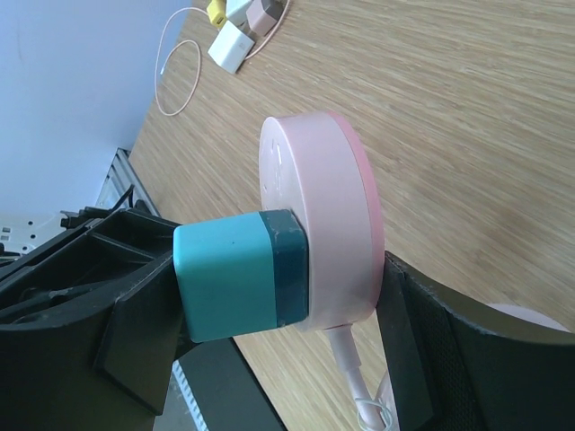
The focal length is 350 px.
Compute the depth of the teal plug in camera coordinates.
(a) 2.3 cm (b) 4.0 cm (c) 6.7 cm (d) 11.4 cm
d

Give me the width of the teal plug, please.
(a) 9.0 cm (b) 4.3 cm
b

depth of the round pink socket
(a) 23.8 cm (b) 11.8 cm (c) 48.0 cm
b

